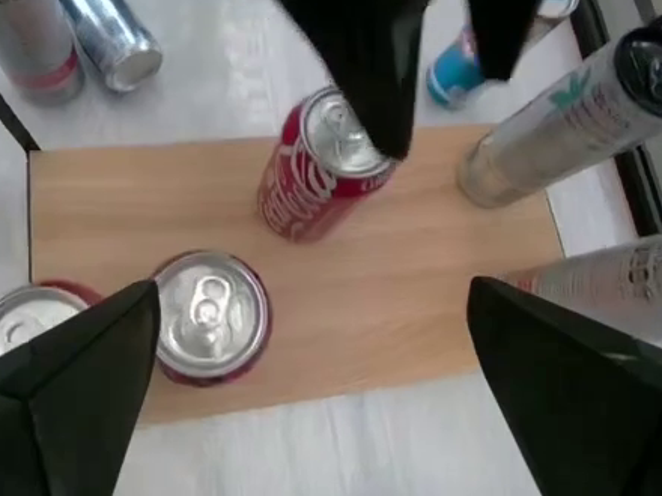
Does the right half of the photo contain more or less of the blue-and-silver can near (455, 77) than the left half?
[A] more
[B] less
A
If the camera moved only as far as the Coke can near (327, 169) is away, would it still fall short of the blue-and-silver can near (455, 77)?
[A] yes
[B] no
A
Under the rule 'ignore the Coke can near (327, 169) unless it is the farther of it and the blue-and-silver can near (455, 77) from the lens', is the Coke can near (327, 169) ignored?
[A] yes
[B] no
A
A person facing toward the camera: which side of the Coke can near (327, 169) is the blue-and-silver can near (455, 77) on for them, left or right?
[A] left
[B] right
A
